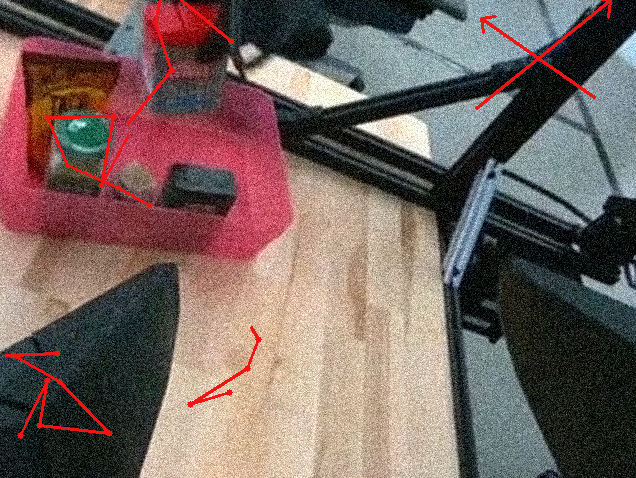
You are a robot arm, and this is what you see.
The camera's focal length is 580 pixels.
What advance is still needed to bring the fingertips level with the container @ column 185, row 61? 14.6 inches.
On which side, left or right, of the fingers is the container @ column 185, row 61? Left.
